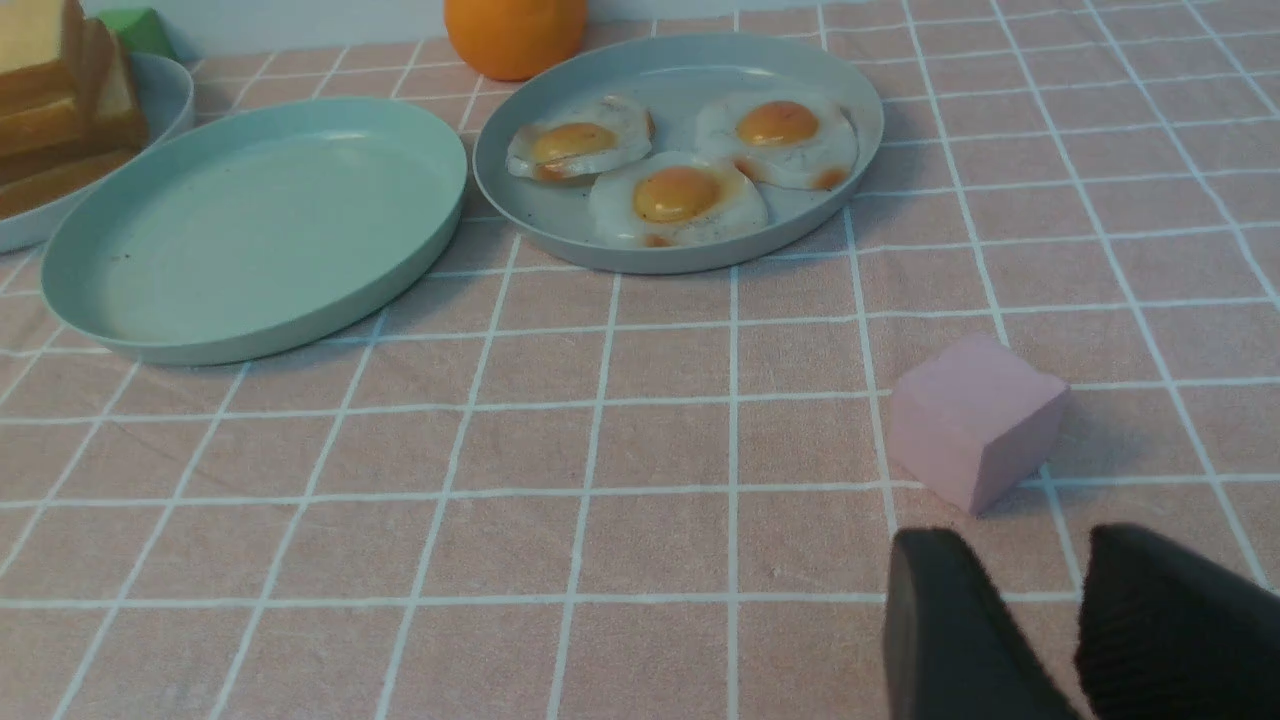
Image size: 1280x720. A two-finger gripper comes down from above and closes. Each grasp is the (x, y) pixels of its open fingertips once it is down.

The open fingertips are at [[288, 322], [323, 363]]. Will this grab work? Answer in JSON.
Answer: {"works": true}

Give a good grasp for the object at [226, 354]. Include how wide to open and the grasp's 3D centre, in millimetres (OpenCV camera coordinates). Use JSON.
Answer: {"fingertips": [[330, 290], [365, 365]], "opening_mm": 55, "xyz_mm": [-125, -20, 364]}

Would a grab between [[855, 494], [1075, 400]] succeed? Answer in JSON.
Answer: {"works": true}

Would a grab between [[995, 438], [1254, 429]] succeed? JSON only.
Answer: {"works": false, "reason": "finger_hits_object"}

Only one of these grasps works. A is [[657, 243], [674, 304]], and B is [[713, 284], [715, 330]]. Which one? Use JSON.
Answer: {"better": "A", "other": "misses"}

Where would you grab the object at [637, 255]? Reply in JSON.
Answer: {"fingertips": [[715, 308], [723, 227]]}

